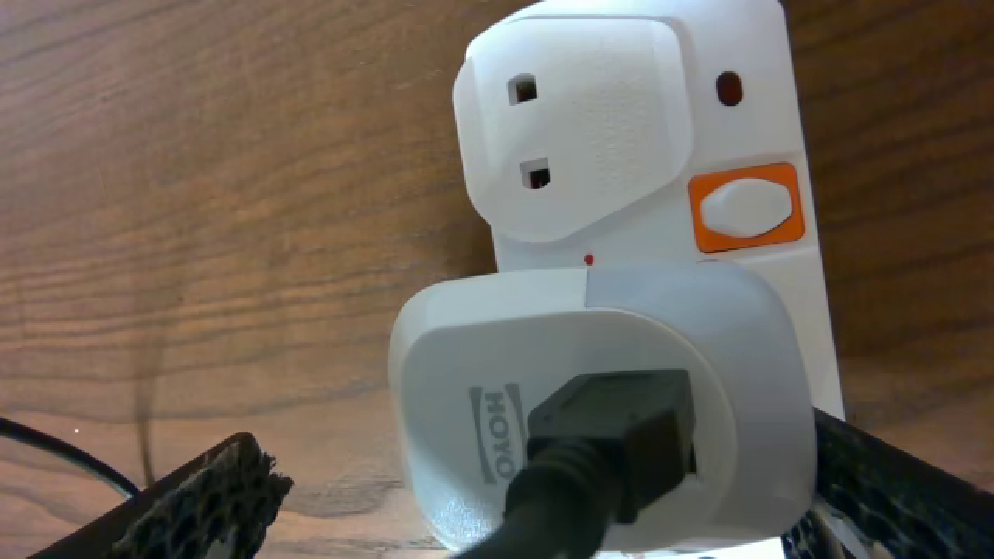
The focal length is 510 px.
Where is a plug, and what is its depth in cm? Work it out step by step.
Position in the image: (570, 101)
Endpoints: (461, 142), (688, 105)
Size in pixels = √((688 - 461)² + (142 - 105)²) = 230 px
Actual size ≈ 4.6 cm
Depth = focal length × actual size / size in pixels = 510 × 4.6 / 230 = 10.2 cm
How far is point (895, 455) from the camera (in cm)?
6.4
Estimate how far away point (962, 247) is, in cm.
10.4
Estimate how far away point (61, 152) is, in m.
0.20
